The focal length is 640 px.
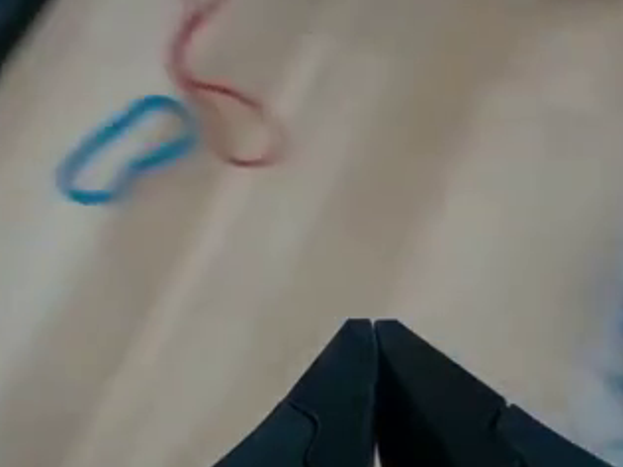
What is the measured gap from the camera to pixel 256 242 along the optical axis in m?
0.292

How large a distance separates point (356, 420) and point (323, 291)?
0.212m

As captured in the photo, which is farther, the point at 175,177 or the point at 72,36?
the point at 72,36

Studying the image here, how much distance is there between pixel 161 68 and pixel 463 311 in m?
0.195

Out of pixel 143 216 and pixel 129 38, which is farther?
pixel 129 38

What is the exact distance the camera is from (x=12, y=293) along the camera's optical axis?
296 millimetres

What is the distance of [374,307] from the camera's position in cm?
27.6

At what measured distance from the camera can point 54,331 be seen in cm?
28.8

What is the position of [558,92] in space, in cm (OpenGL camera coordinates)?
(11.5, 6.6, -30.2)

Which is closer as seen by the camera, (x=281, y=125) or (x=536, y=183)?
(x=536, y=183)

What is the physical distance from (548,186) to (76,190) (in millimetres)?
222

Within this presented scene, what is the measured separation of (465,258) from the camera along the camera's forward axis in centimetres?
27.9

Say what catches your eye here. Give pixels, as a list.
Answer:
- blue band (125, 151)
- red band (180, 60)

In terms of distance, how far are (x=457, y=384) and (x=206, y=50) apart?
286mm

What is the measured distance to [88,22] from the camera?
34.6 centimetres

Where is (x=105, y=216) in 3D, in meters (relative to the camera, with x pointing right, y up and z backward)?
(-0.099, 0.008, -0.305)

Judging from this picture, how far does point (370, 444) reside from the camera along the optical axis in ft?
0.216

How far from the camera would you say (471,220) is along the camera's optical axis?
0.285 metres
